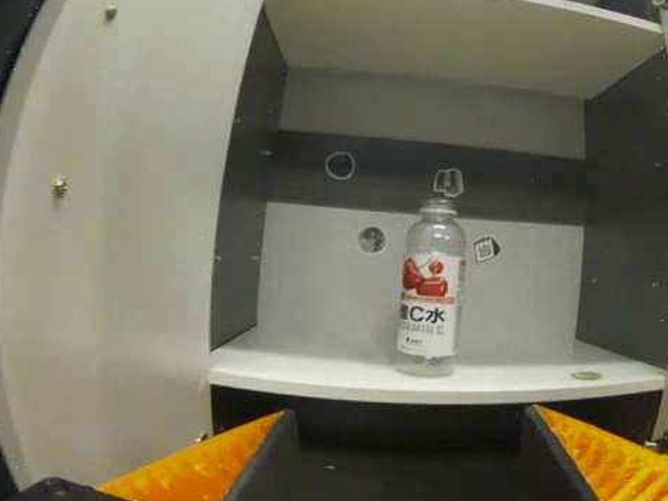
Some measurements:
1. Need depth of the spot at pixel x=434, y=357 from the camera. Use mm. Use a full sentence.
Seen from the camera, the spot at pixel x=434, y=357 lies at a depth of 420 millimetres.
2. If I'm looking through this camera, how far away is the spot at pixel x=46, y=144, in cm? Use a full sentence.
The distance from the camera to the spot at pixel x=46, y=144 is 14.2 centimetres.
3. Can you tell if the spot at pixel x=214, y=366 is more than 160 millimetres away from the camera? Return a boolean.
true
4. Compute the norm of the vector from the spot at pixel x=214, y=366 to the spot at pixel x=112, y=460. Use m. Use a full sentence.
The Euclidean distance from the spot at pixel x=214, y=366 to the spot at pixel x=112, y=460 measures 0.200 metres.
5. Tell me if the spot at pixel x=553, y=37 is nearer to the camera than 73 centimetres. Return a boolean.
true
